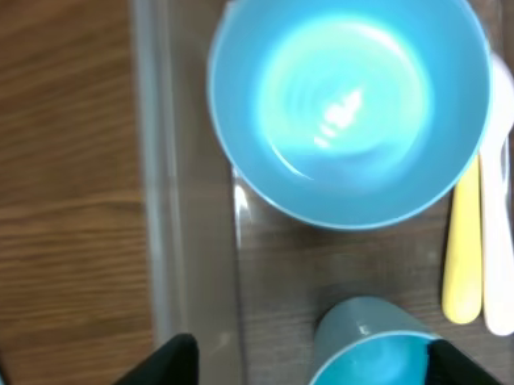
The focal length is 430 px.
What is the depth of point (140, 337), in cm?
24.8
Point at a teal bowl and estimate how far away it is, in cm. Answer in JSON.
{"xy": [346, 91], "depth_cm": 22.8}
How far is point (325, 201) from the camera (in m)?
0.207
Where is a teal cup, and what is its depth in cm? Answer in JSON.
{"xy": [368, 380], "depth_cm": 23.0}
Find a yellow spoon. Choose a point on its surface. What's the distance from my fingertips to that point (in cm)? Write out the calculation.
Where the fingertips would meet: at (311, 354), depth ≈ 9.5 cm
Yellow spoon: at (460, 262), depth ≈ 23.9 cm
Ahead = object depth - fingertip depth = 23.9 - 9.5 = 14.4 cm
Right of the fingertips ≈ 8.2 cm
Down from the fingertips ≈ -0.1 cm
Total distance = sqrt(ahead^2 + right^2 + down^2) = sqrt(14.4^2 + 8.2^2 + (-0.1)^2) = 16.6 cm
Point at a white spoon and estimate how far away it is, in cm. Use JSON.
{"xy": [501, 229], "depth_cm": 23.9}
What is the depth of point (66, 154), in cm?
24.2
